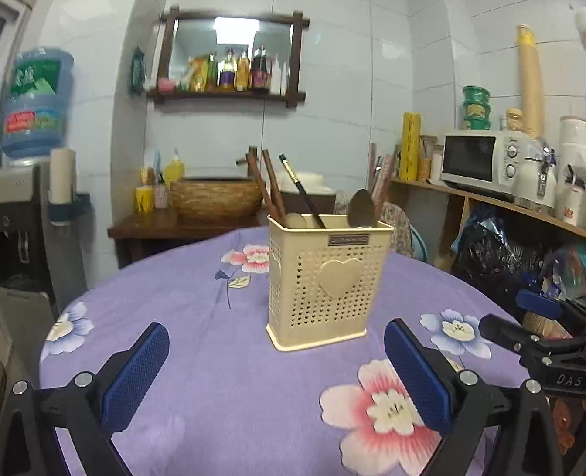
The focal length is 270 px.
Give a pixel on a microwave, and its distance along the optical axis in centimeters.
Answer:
[486,161], 83.6 centimeters

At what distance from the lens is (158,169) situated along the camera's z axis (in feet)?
3.795

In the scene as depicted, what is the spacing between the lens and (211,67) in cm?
103.6

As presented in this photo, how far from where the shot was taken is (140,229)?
80.6 centimetres

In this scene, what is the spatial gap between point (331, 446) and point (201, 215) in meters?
0.856

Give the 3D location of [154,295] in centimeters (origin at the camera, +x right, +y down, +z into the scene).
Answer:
(-22.7, 9.5, 39.2)

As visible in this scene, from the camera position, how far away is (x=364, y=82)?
129.6 cm

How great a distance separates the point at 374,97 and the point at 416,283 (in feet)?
4.021

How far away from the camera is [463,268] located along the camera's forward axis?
0.819 metres

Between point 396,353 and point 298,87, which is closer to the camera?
point 396,353

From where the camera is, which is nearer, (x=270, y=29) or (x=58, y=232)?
(x=58, y=232)

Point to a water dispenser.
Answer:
(23,232)

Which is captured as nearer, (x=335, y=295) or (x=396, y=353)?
(x=396, y=353)

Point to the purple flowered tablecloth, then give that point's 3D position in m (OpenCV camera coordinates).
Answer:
(233, 389), at (-0.060, 0.156, 0.238)

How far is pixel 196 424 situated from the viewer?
187 mm

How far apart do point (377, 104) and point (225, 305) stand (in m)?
1.421

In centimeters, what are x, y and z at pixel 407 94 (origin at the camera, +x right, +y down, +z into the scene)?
(71.3, -88.0, 136.7)

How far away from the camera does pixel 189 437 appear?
17.1cm

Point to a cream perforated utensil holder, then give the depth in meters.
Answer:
(326, 280), 0.294 meters

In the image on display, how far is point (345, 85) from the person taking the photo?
128.0cm

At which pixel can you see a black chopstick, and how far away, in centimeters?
[302,189], 33.3 centimeters

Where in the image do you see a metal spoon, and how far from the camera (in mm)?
(361, 207), 325 mm

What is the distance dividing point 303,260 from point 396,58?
1.644 meters
